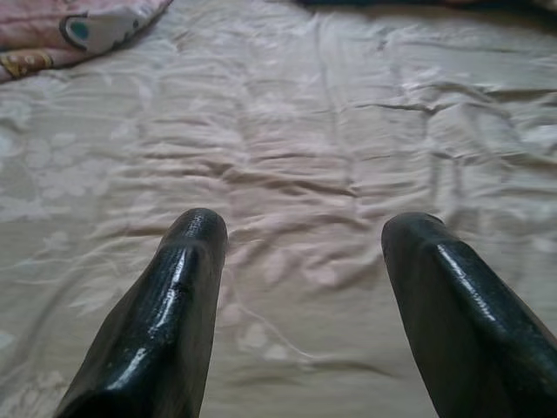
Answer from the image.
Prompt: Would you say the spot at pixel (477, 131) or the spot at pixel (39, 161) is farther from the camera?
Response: Of the spot at pixel (477, 131) and the spot at pixel (39, 161), the more remote from the camera is the spot at pixel (477, 131).

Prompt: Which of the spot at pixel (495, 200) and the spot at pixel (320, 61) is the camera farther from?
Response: As for the spot at pixel (495, 200) and the spot at pixel (320, 61), the farther away is the spot at pixel (320, 61).

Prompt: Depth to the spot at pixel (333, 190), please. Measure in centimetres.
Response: The spot at pixel (333, 190) has a depth from the camera of 41.0 cm.

